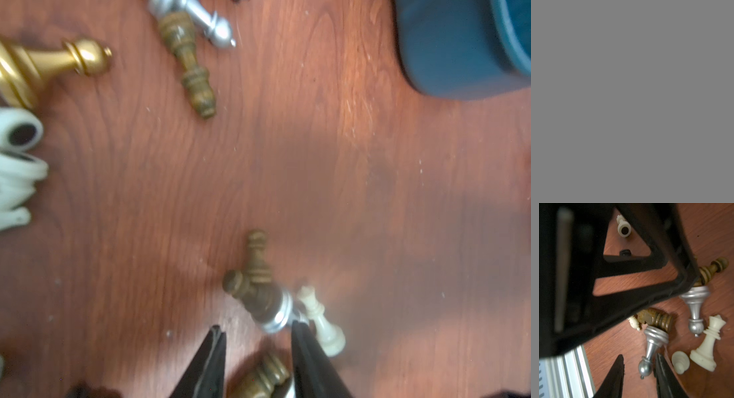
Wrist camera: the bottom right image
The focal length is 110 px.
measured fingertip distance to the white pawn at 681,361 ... 3.7 cm.
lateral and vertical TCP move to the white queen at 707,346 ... Right: 5.3 cm, up: 1.6 cm.
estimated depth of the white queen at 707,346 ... 8.9 cm.
